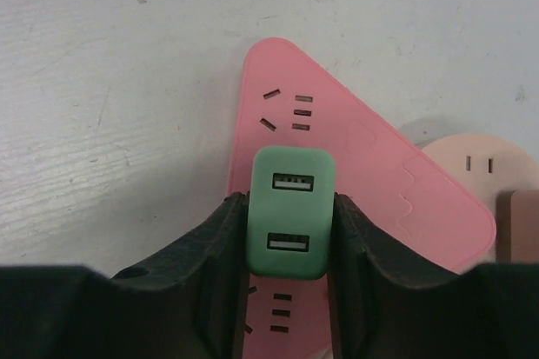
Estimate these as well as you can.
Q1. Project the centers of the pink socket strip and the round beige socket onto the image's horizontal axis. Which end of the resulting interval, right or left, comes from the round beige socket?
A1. right

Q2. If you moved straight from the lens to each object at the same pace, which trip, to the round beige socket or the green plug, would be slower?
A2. the round beige socket

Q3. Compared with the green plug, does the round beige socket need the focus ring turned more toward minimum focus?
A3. no

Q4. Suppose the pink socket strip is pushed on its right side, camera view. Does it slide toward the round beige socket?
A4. no

